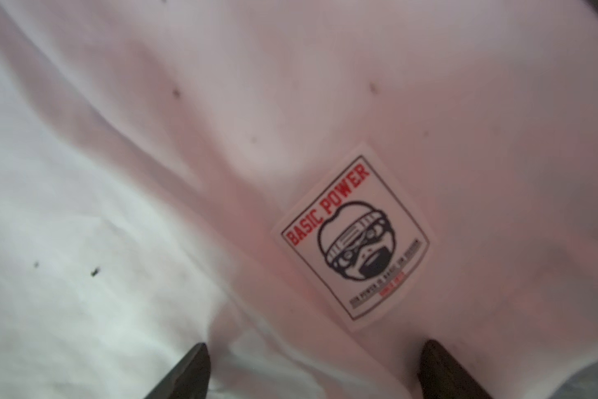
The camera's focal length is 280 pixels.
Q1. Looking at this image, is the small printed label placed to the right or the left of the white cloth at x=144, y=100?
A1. Right.

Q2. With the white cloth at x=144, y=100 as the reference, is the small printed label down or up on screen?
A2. Down.

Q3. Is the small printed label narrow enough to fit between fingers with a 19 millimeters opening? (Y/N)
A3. N.

